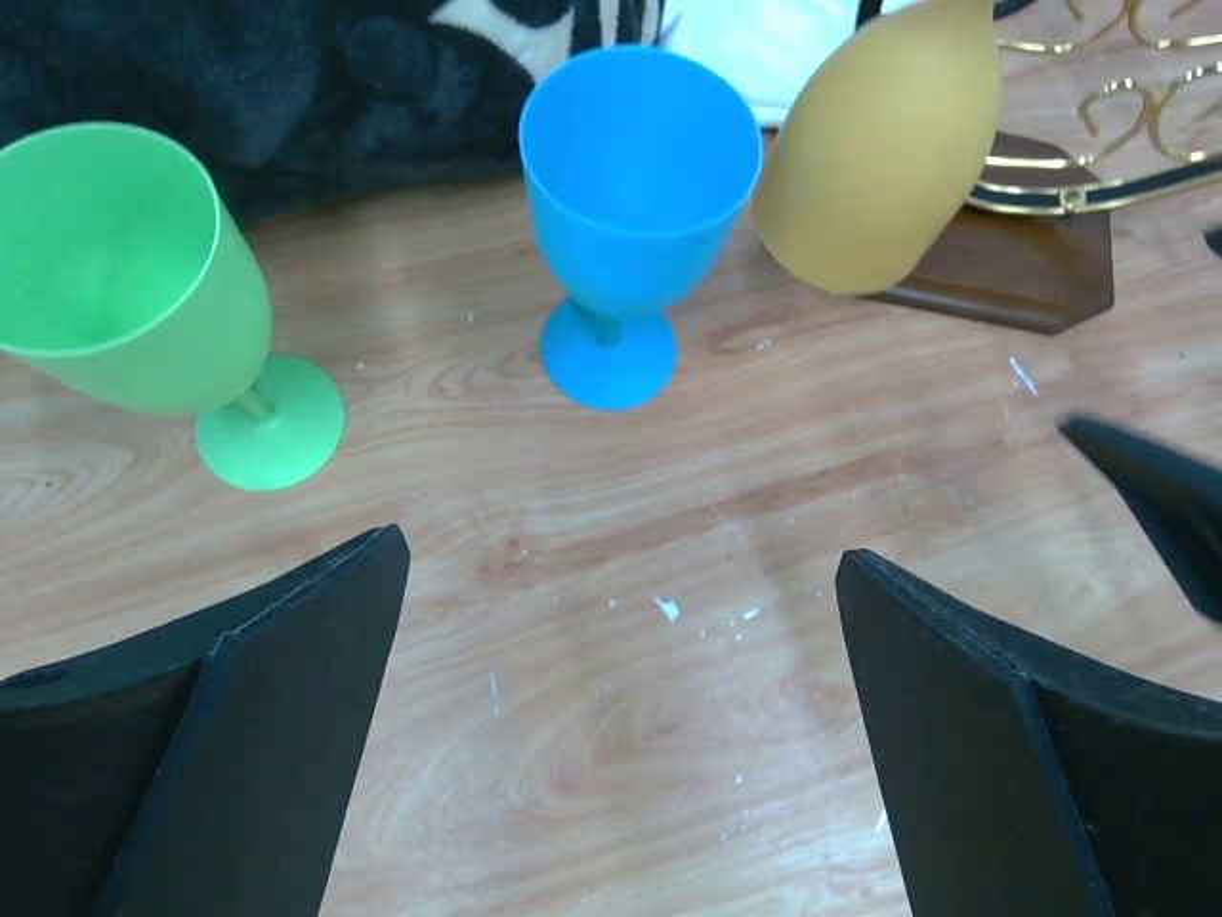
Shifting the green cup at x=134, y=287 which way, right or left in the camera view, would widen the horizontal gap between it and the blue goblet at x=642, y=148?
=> left
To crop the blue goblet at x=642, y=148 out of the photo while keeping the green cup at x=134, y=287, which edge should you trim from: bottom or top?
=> top
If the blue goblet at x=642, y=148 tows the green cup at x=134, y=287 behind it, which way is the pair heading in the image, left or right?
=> right
